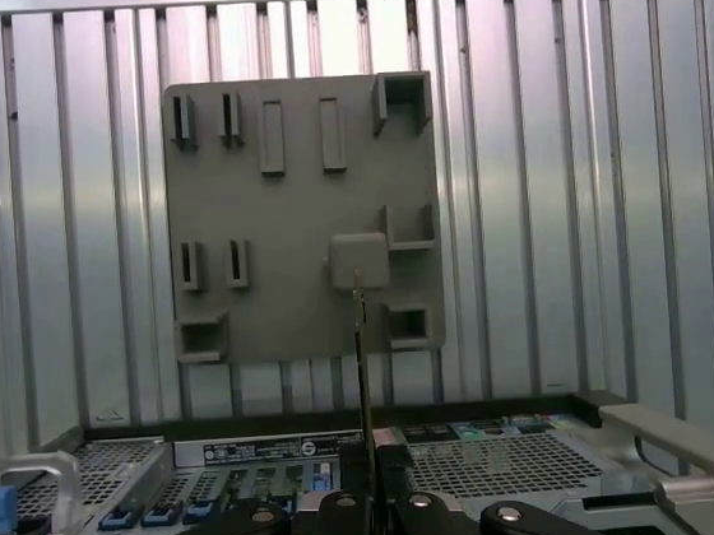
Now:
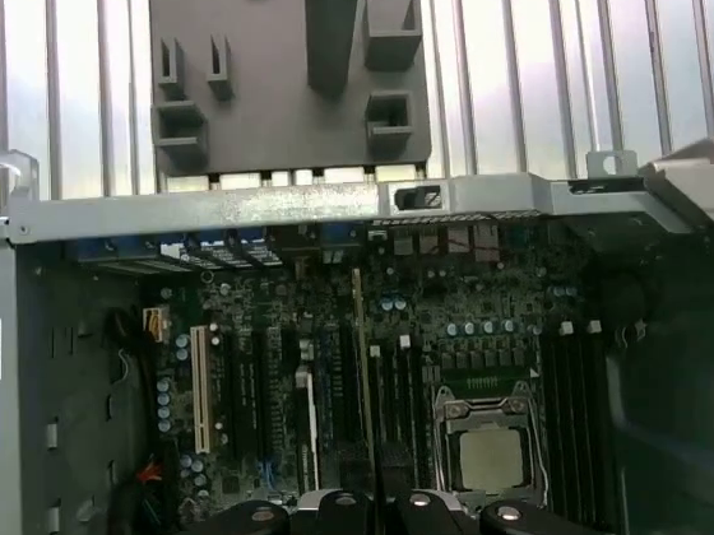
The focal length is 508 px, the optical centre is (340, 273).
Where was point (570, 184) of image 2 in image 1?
[585, 501]
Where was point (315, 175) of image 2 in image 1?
[333, 364]
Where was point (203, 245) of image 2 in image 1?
hidden
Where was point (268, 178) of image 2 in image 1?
[287, 367]
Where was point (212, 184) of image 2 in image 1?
[232, 372]
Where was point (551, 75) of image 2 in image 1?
[565, 258]
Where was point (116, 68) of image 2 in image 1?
[135, 256]
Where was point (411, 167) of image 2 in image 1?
[425, 354]
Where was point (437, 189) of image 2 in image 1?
hidden
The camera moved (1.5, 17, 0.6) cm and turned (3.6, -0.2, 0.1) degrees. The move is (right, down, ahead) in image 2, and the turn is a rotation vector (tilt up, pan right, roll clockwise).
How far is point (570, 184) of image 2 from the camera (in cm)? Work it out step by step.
In image 1: (585, 501)
Lens distortion: small
With the camera's turn undone = (585, 501) rotated by (-3.6, 0.2, -0.1) degrees = (595, 541)
Shift in y = 541 - 184 = 357 px
Pixels from centre = 541 - 273 = 268 px
Depth = (focal length * move down - pixels from centre * move ahead) / shift = (508 * 17 - 268 * 0.6) / 357 = (8636 - 160.8) / 357 = 8475.2 / 357 = 23.7 cm
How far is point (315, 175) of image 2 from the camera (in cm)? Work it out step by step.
In image 1: (333, 364)
Lens distortion: small
With the camera's turn undone = (333, 364) rotated by (-3.6, 0.2, -0.1) degrees = (335, 397)
Shift in y = 397 - 175 = 222 px
Pixels from centre = 397 - 273 = 124 px
Depth = (focal length * move down - pixels from centre * move ahead) / shift = (508 * 17 - 124 * 0.6) / 222 = (8636 - 74.4) / 222 = 8561.6 / 222 = 38.6 cm
